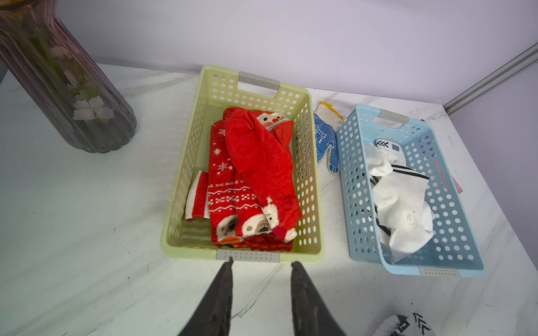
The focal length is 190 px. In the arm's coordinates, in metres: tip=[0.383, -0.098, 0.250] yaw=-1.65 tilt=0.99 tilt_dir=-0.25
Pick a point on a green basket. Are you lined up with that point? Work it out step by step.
Green basket: at (186, 163)
Spot straight below the gripper: (226, 274)
Error right in the picture ≈ -0.077 m
Error up in the picture ≈ 0.133 m
Picture right, in the arm's axes = (cos(yaw), sin(yaw)) = (cos(-1.65), sin(-1.65)) = (-0.079, -0.997)
Picture up, in the arm's axes = (-sin(yaw), cos(yaw)) = (0.997, -0.079)
Move = error right · picture right + error up · picture up = -0.077 · (-0.079, -0.997) + 0.133 · (0.997, -0.079) = (0.139, 0.066) m
Target = tip + move = (0.383, -0.098) + (0.139, 0.066) = (0.522, -0.032) m
Distance to move = √(0.139² + 0.066²) = 0.154 m
Lined up (within 0.02 m)? 0.154 ≥ 0.02, so no
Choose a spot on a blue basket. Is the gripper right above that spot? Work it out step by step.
Blue basket: at (349, 204)
Spot straight below the gripper: (226, 274)
Error right in the picture ≈ 0.224 m
Error up in the picture ≈ 0.115 m
Picture right, in the arm's axes = (cos(yaw), sin(yaw)) = (cos(-1.65), sin(-1.65)) = (-0.079, -0.997)
Picture up, in the arm's axes = (-sin(yaw), cos(yaw)) = (0.997, -0.079)
Move = error right · picture right + error up · picture up = 0.224 · (-0.079, -0.997) + 0.115 · (0.997, -0.079) = (0.097, -0.232) m
Target = tip + move = (0.383, -0.098) + (0.097, -0.232) = (0.480, -0.330) m
Distance to move = √(0.097² + (-0.232)²) = 0.251 m
Lined up (within 0.02 m)? 0.251 ≥ 0.02, so no
